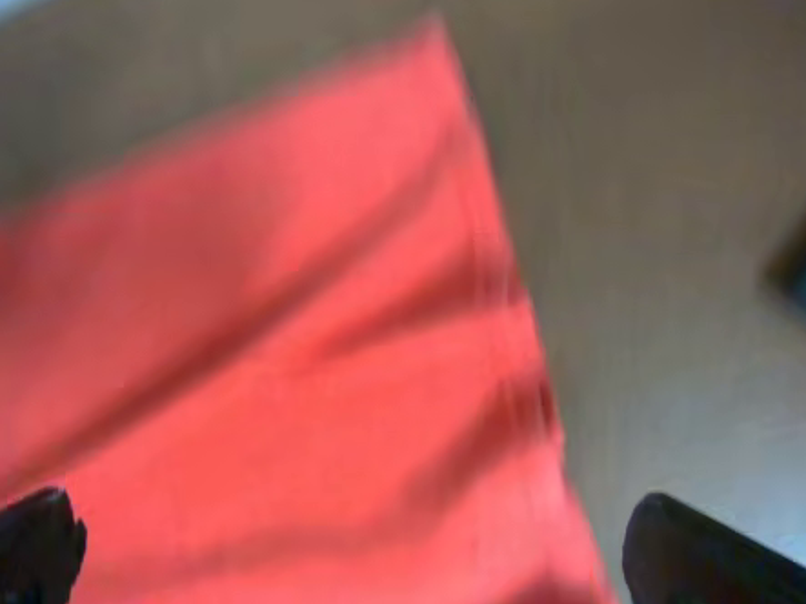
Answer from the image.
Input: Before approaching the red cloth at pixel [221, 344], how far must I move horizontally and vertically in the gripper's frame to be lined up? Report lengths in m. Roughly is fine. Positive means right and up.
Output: [-0.06, -0.07]
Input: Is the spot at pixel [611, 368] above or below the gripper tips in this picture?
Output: above
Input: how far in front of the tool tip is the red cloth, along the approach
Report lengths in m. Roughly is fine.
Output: 0.18
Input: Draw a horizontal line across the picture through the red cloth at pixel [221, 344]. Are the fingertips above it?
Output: no
